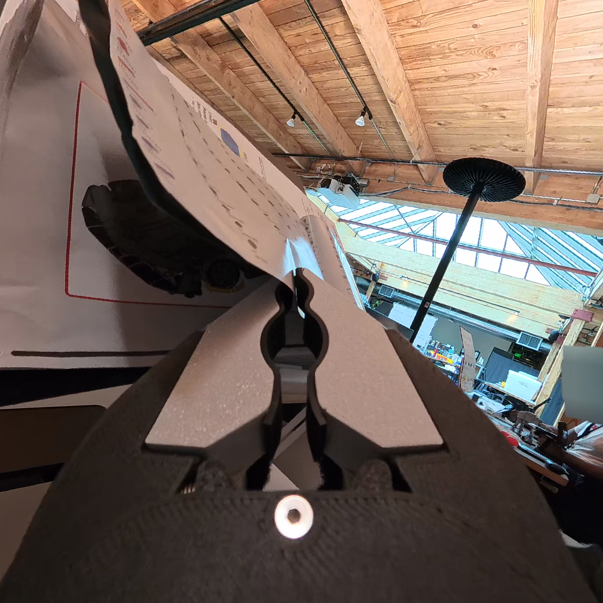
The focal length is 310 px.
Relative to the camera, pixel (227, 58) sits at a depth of 4.17 meters.
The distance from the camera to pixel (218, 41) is 3.91 meters.
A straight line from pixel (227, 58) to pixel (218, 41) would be 0.26 meters long.
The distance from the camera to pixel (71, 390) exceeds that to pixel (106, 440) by 0.06 meters.
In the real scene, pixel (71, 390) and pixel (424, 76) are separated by 4.08 meters, point to point.
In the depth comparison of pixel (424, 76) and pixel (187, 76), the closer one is pixel (424, 76).
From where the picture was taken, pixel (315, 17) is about 2.93 meters away.
